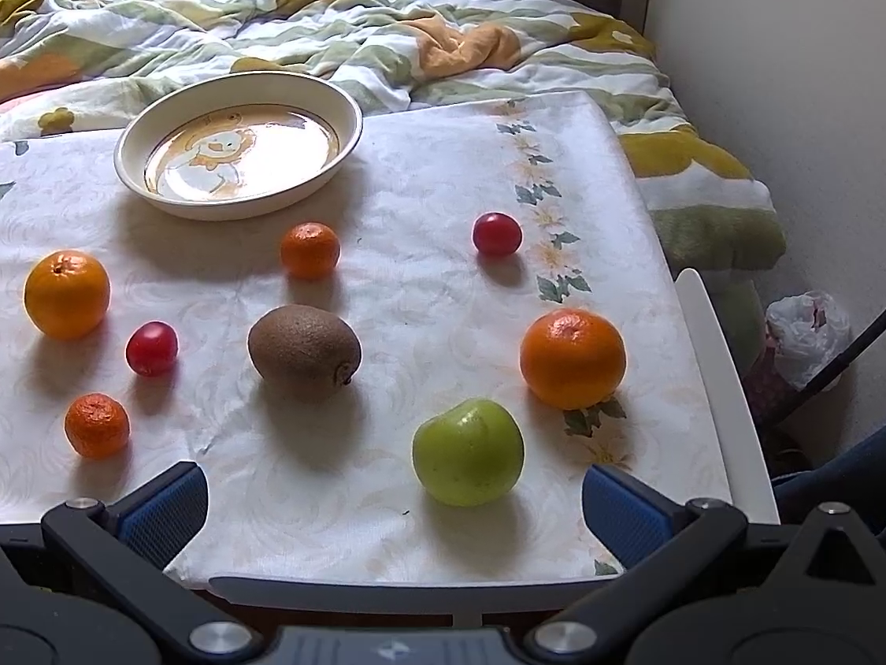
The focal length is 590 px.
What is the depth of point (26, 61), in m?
0.833
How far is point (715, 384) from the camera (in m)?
0.296
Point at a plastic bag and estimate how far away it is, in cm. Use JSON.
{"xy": [809, 325], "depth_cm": 68.4}
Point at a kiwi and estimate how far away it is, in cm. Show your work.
Position in the image: (302, 351)
Opposite edges: (253, 325), (352, 375)
Apparent size = sqrt((352 - 253)^2 + (375 - 325)^2) = 111 px
Real size: about 5.8 cm
Distance = focal length * real size / apparent size = 590 * 5.8 / 111 = 30.8 cm
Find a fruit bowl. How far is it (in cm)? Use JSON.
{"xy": [245, 144], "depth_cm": 45.3}
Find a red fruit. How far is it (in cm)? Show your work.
Position in the image: (153, 347)
Opposite edges: (151, 321), (151, 376)
Apparent size = 376 - 321 = 55 px
Real size: about 3.1 cm
Distance = focal length * real size / apparent size = 590 * 3.1 / 55 = 33.3 cm
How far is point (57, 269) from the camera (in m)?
0.308
